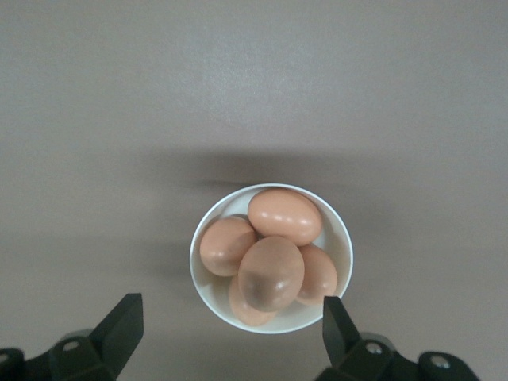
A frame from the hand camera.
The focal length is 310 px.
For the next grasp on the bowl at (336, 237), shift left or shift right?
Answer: right
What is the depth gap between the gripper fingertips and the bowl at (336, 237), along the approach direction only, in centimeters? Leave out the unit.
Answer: 7.6
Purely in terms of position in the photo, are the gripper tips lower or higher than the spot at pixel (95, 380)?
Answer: higher
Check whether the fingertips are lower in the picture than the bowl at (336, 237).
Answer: yes
